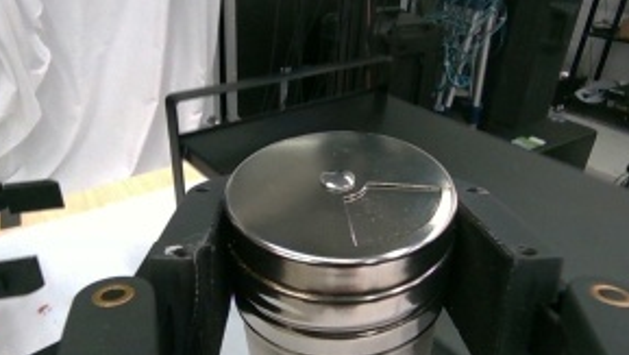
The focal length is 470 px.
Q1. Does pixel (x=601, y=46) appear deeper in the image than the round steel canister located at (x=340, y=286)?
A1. Yes.

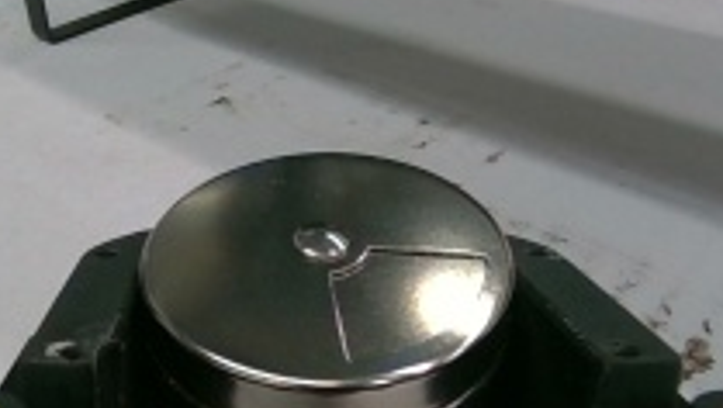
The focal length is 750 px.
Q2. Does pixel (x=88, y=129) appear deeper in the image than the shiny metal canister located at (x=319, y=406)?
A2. Yes.

